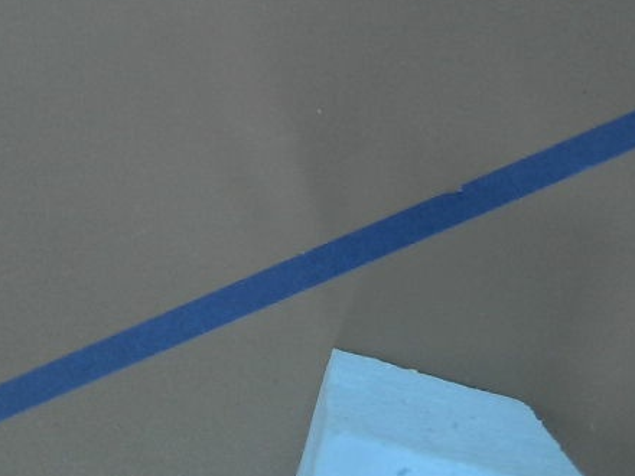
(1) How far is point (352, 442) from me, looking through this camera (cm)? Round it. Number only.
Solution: 13
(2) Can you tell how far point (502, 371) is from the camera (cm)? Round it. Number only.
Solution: 19
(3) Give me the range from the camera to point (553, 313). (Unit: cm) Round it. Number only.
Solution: 19
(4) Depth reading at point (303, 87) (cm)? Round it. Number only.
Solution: 18
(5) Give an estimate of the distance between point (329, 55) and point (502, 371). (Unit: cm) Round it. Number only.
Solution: 10
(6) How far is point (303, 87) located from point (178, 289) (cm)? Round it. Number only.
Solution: 7
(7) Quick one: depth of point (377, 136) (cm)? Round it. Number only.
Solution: 18
